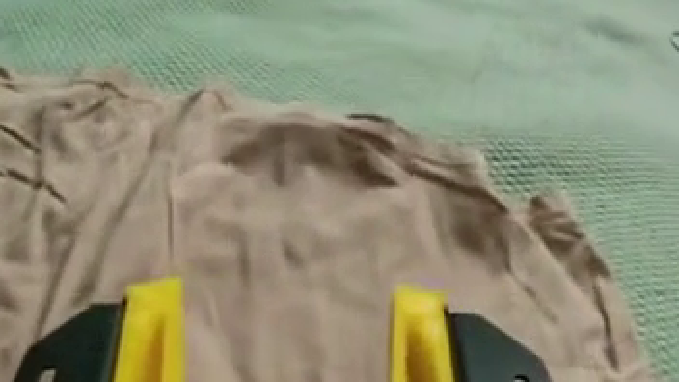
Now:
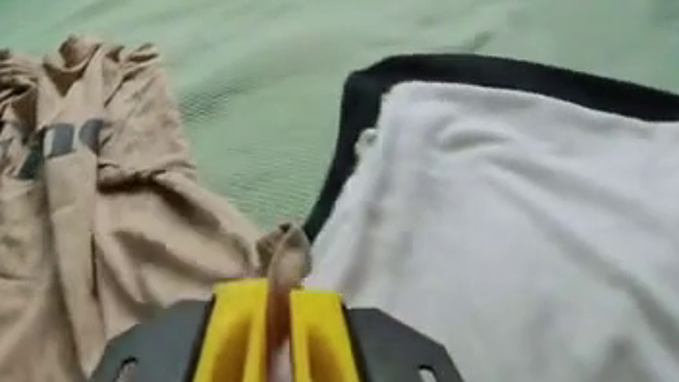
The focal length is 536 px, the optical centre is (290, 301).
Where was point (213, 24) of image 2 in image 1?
[512, 38]
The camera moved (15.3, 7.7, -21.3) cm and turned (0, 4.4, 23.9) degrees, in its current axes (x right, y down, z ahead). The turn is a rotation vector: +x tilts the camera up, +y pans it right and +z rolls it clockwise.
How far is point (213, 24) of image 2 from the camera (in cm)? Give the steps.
Match in image 1: (512, 38)
Lens distortion: too large to triangulate
Estimated depth ≈ 63.6 cm
